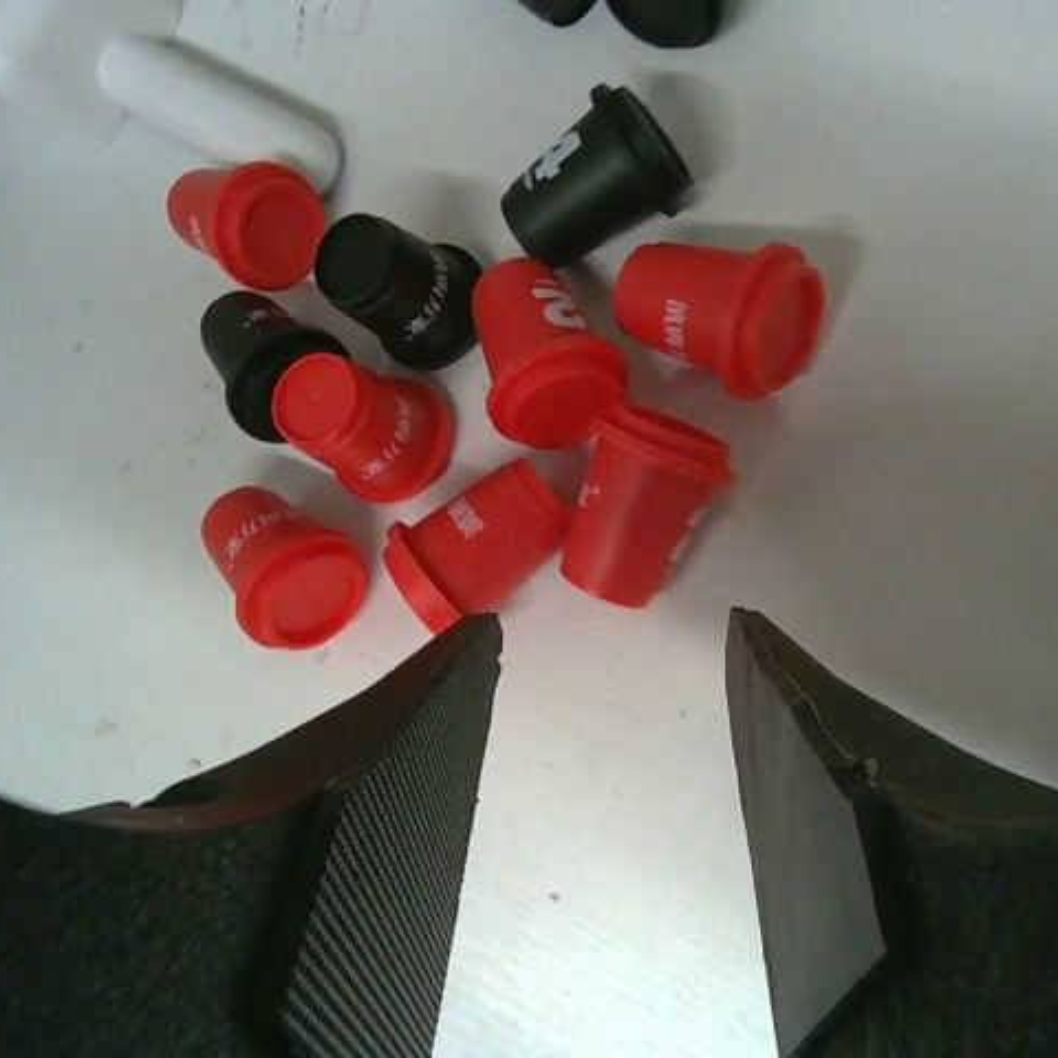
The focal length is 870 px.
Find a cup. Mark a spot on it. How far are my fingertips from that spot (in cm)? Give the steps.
Where the fingertips would meet: at (579, 639), depth ≈ 14.9 cm
Cup: at (378, 430), depth ≈ 21.7 cm
Ahead = object depth − fingertip depth = 21.7 − 14.9 = 6.8 cm
Right of the fingertips ≈ -5.3 cm
Down from the fingertips ≈ -4.4 cm
Straight-line distance = √(ahead² + right² + down²) = √(6.8² + (-5.3)² + (-4.4)²) = 9.7 cm
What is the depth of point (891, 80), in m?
0.218
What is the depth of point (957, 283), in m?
0.206
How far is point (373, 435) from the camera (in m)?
0.217
